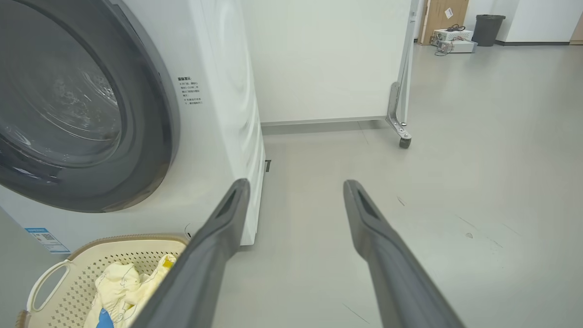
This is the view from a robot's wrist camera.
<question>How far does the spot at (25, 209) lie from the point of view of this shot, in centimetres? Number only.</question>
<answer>52.6</answer>
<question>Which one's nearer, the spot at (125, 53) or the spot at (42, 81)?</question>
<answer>spot at (125, 53)</answer>
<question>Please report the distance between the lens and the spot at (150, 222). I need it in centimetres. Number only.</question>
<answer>56.5</answer>
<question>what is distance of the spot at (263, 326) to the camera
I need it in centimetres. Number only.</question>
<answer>49.4</answer>
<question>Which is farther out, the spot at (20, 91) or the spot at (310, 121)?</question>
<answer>spot at (310, 121)</answer>
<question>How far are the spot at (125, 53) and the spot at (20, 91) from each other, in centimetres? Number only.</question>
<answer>31.4</answer>
